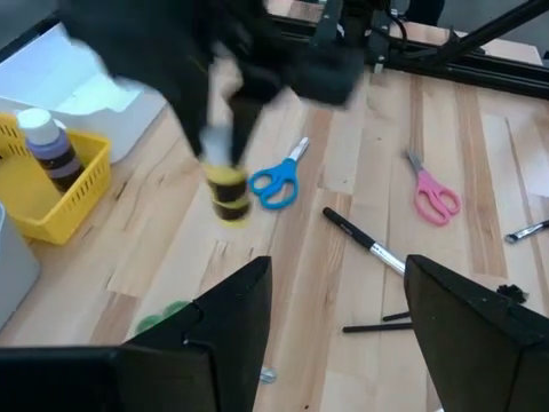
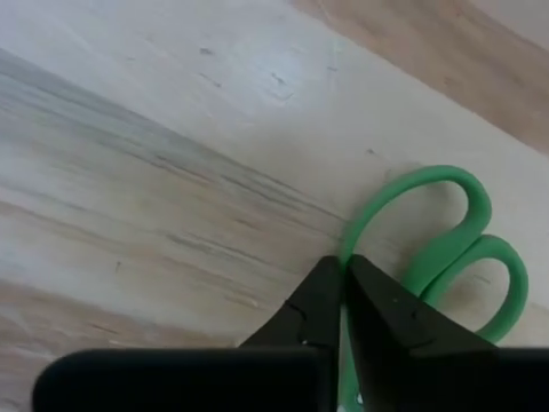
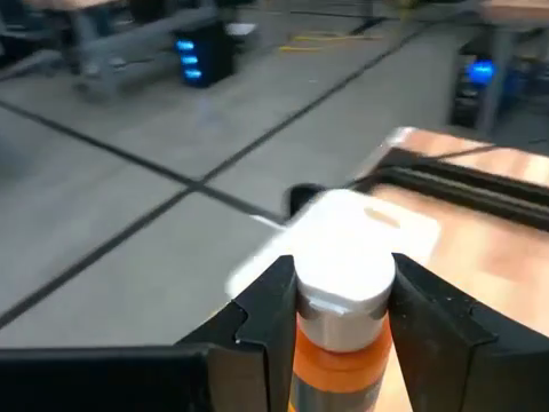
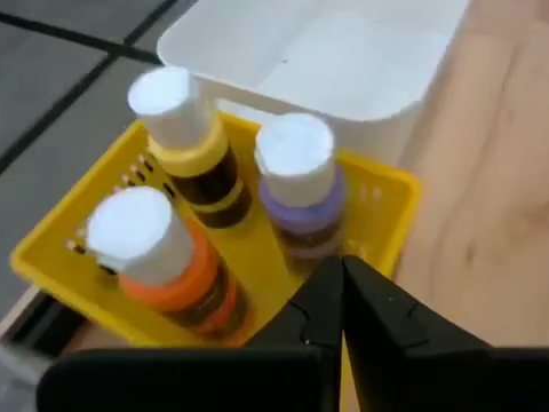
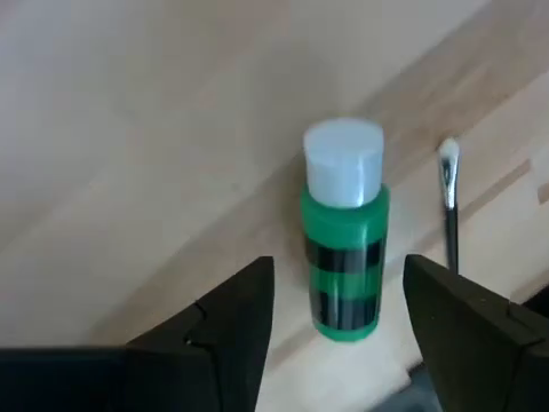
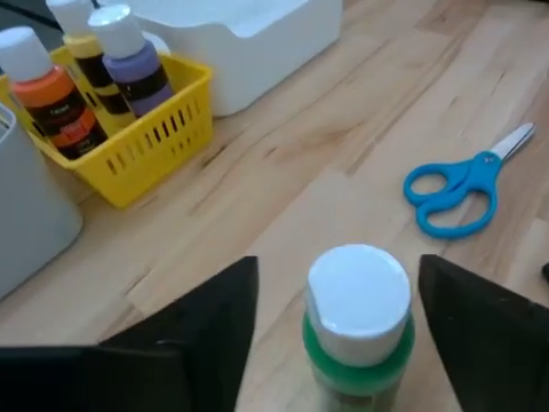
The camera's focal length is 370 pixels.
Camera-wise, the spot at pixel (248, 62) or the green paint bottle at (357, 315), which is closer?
The green paint bottle at (357, 315).
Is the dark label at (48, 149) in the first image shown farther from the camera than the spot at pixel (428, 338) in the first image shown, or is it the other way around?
The dark label at (48, 149) in the first image shown.
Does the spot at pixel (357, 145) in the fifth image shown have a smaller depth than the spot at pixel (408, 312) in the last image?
Nope.
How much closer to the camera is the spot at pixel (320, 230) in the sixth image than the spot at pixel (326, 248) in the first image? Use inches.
6.4 inches.
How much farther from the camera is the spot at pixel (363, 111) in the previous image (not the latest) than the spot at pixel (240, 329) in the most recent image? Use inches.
2.1 inches.
